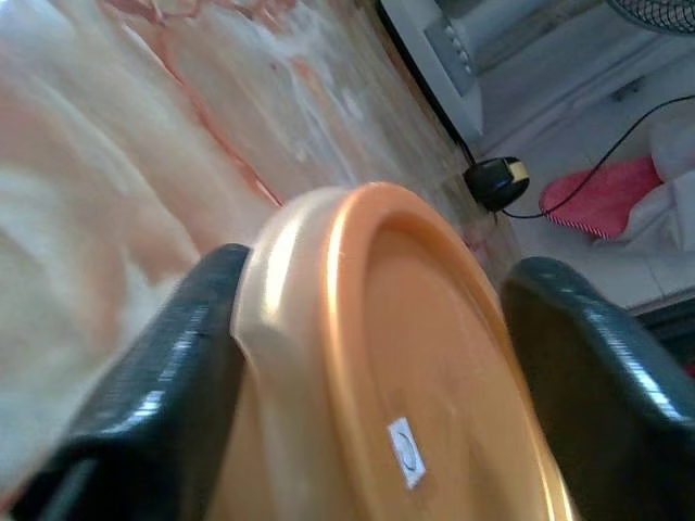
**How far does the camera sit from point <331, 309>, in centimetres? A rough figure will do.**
It's roughly 7 centimetres from the lens.

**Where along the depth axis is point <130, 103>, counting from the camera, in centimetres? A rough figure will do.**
Its depth is about 14 centimetres.

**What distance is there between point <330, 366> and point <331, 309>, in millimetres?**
Around 9 millimetres.

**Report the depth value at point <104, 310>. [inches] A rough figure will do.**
Estimated at 4 inches.

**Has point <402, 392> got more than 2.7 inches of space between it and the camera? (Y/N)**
Y

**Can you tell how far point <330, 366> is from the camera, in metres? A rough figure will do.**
Its depth is about 0.07 metres.

